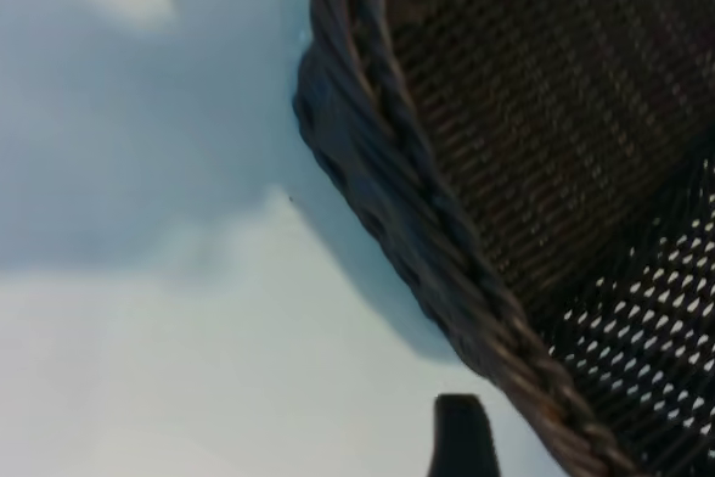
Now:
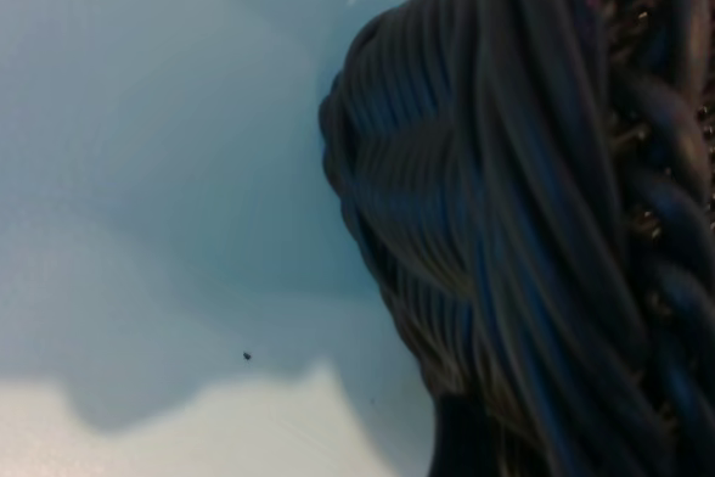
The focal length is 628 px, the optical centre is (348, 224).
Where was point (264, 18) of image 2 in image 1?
[236, 29]
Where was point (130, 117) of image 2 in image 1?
[170, 91]
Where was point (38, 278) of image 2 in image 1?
[134, 181]
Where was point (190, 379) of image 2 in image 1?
[223, 236]
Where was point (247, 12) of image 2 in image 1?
[226, 27]
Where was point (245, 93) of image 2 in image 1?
[231, 72]
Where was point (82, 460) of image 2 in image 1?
[170, 283]
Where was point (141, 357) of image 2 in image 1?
[194, 224]
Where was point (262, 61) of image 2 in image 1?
[238, 53]
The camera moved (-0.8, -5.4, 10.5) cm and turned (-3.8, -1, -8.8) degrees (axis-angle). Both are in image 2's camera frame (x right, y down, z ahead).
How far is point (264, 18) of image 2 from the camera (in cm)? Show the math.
In image 1: (236, 29)
Lens distortion: small
Corrected for the turn = (236, 29) rotated by (3.8, 1, 8.8) degrees = (280, -31)
Shift in y = -31 - 18 = -49 px
Pixels from centre = -31 - 224 = -255 px
Depth = (focal length * move down - pixels from centre * move ahead) / shift = (628 * (-5.4) - (-255) * 10.5) / (-49) = (-3391.2 - (-2677.5)) / (-49) = -713.7 / (-49) = 14.6 cm
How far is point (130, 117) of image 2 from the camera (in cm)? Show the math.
In image 1: (170, 91)
Lens distortion: small
Corrected for the turn = (170, 91) rotated by (3.8, 1, 8.8) degrees = (205, 22)
Shift in y = 22 - 117 = -95 px
Pixels from centre = 22 - 224 = -202 px
Depth = (focal length * move down - pixels from centre * move ahead) / shift = (628 * (-5.4) - (-202) * 10.5) / (-95) = (-3391.2 - (-2121)) / (-95) = -1270.2 / (-95) = 13.4 cm
